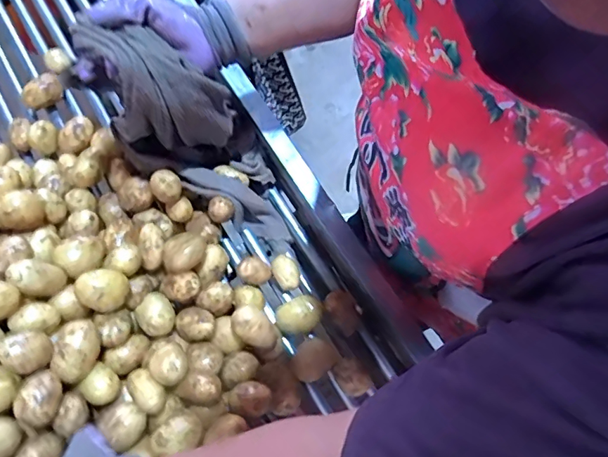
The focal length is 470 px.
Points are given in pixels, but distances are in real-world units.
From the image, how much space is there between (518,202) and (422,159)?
0.075 m

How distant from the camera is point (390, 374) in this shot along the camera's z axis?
1.750 feet

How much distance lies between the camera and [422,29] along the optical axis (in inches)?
9.29

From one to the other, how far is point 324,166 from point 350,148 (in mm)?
105

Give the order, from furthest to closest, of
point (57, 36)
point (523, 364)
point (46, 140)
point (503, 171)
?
point (57, 36) > point (46, 140) > point (503, 171) > point (523, 364)

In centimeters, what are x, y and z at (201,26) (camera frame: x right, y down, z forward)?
(-9.7, -19.2, 45.2)

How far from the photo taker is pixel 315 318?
531mm

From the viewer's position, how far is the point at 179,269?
51.1 centimetres

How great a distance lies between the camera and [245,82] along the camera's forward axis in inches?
23.86

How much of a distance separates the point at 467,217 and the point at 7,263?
433 millimetres

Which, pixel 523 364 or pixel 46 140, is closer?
pixel 523 364

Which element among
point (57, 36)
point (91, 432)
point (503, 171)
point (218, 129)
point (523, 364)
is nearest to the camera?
point (523, 364)

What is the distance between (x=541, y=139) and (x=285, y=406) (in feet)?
1.237

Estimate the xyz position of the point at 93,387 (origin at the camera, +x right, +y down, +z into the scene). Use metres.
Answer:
(-0.199, 0.150, 0.447)

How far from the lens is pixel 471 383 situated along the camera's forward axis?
22.6 cm

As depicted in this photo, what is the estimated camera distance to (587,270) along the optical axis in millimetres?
195

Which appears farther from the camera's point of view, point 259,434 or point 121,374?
point 121,374

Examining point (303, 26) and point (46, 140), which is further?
point (46, 140)

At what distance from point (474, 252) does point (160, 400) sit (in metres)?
0.325

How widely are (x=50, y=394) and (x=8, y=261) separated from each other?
14.4 cm

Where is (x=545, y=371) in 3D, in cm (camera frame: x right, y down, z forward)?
(10.2, 6.0, 20.0)

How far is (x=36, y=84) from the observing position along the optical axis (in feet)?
2.040

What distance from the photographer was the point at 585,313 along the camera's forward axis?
19.3 cm
